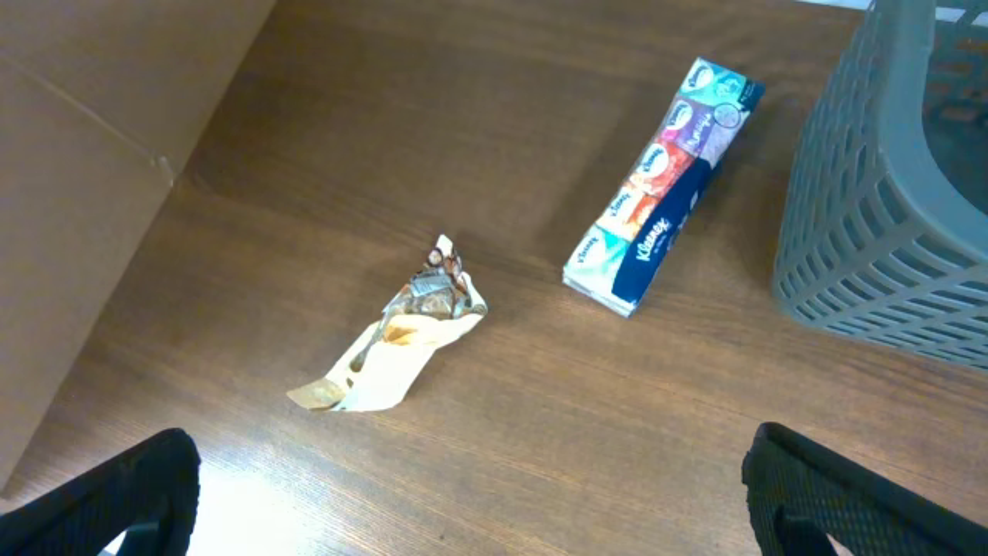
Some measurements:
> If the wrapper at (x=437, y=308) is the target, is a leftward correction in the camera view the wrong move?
no
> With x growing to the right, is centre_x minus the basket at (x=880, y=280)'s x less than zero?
yes
